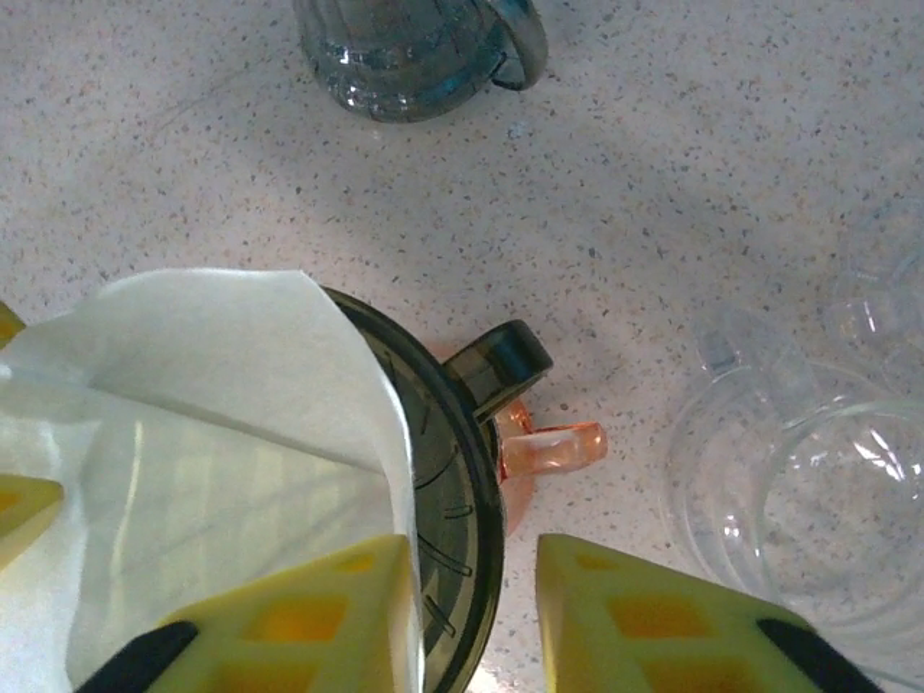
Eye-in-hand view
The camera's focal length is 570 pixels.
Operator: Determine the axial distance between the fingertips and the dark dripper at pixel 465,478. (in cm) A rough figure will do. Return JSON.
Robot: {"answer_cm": 2}
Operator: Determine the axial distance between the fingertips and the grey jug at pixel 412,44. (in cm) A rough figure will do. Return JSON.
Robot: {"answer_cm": 20}
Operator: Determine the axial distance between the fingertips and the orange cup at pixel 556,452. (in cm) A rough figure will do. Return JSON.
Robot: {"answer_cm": 10}
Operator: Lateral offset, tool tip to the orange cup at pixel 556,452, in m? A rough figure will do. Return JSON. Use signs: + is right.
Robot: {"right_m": 0.03}
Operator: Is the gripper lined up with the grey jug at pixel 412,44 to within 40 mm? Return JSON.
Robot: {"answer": false}
